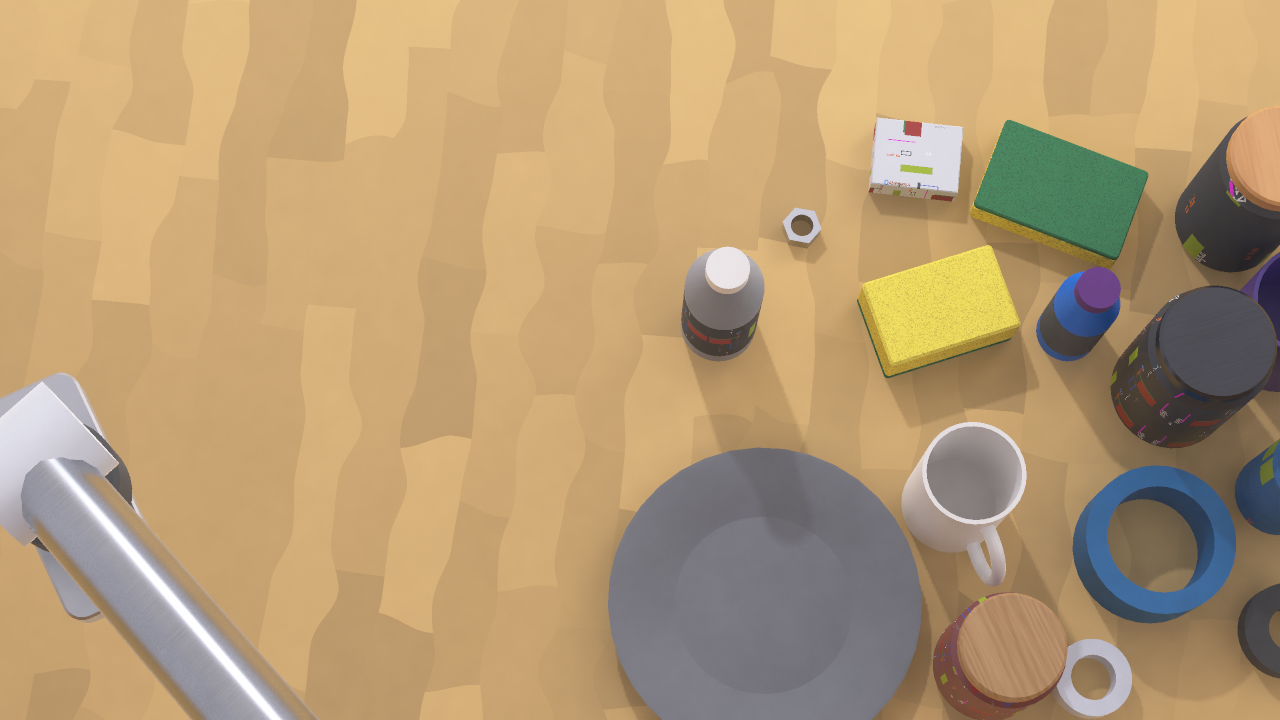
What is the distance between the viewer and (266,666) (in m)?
1.025

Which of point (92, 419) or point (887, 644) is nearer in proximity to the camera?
point (92, 419)

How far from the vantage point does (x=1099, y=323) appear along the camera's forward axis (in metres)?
1.578

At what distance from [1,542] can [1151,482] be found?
827mm

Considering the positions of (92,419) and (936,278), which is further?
(936,278)

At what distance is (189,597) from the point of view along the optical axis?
104.2 centimetres

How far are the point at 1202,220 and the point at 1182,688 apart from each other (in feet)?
1.108

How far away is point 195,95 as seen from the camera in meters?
1.708

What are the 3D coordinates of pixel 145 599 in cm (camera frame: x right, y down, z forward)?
(-23.0, 11.1, 104.0)

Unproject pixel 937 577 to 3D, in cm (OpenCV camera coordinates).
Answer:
(21.5, 15.7, 162.1)

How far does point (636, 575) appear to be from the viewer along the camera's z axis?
1.603 metres

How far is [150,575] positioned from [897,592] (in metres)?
0.694

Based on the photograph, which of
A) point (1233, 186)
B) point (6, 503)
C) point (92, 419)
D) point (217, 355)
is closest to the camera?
point (6, 503)

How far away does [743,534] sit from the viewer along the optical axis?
162.3cm

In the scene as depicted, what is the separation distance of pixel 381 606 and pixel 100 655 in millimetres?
203

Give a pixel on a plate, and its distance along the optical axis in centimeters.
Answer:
(764, 593), 161.2 centimeters

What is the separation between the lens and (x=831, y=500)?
1620mm

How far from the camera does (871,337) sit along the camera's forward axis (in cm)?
166.0
